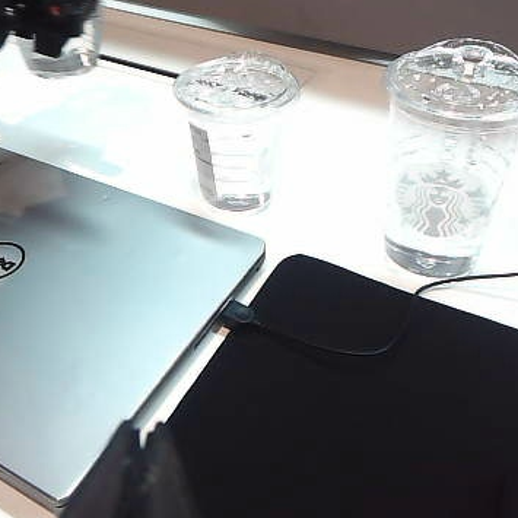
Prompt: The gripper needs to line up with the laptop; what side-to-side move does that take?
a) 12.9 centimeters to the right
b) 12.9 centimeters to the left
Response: b

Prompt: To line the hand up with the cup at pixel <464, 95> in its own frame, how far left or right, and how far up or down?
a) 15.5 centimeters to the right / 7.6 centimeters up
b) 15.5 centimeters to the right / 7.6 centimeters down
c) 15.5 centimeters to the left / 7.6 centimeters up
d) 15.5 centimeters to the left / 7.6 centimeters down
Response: b

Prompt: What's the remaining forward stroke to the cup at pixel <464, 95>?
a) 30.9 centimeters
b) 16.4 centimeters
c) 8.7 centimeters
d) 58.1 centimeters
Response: a

